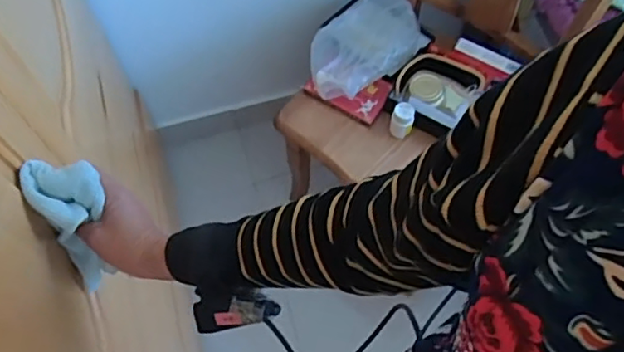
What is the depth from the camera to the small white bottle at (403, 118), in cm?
110.7
